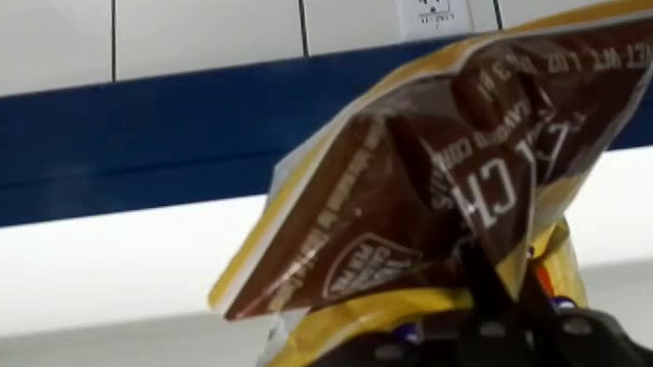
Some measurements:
Measured from the camera, point x=533, y=48 is 138 millimetres away.
Point x=230, y=91 is at a depth of 383 millimetres.
In camera coordinates, point x=199, y=179 has a depth of 369 millimetres.
Point x=333, y=204 sits 140 millimetres from the camera.
The z-distance from the camera to point x=146, y=110 is 385 millimetres.
The offset in depth of point x=67, y=121 relative to point x=617, y=28 is 247 millimetres.
The real-world distance between point x=146, y=110 and point x=67, y=121 is approximately 41 millimetres.
